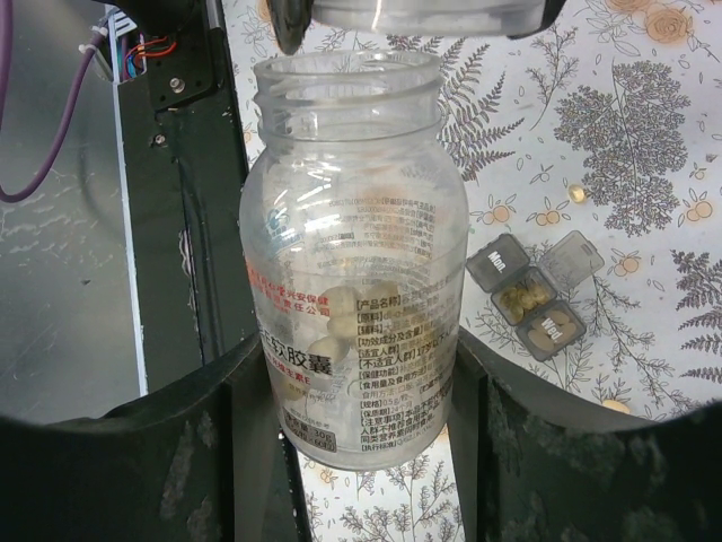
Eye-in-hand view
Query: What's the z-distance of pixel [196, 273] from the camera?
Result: I'd estimate 39.1 centimeters.
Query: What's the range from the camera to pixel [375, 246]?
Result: Around 8.2 centimeters.
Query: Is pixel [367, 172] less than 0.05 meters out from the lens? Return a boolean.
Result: false
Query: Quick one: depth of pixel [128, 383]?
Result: Estimated at 39.3 centimeters.
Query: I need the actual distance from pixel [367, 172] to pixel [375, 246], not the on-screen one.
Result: Close to 1.4 centimeters.
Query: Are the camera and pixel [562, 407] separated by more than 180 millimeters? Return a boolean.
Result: false
